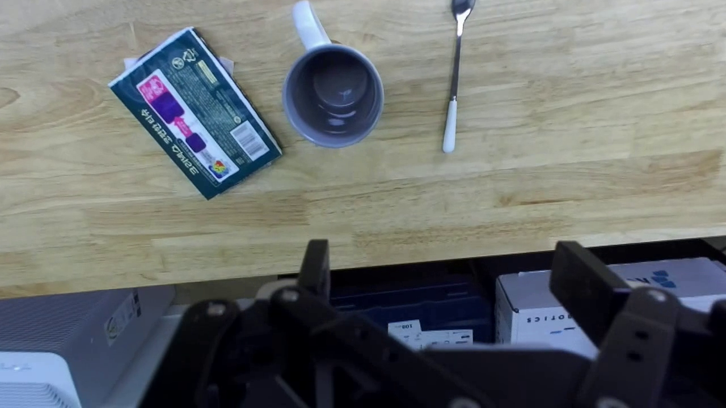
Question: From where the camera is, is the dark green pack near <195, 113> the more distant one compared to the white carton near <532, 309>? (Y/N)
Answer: N

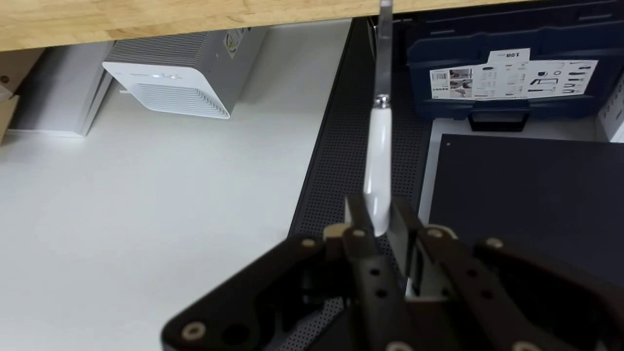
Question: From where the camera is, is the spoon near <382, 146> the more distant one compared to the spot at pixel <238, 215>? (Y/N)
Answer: N

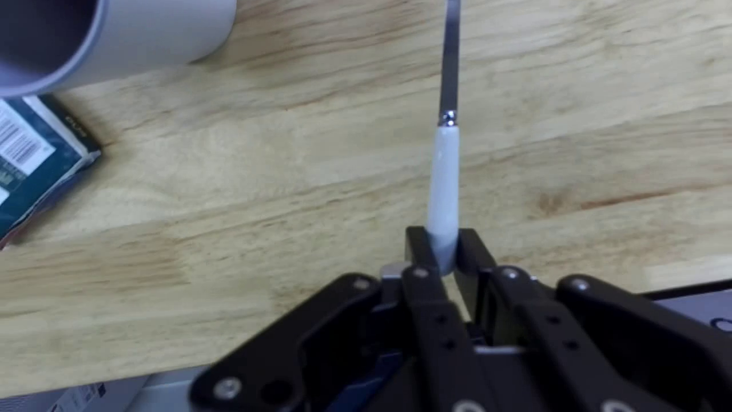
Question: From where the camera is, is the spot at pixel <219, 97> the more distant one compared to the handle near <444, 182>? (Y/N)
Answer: Y

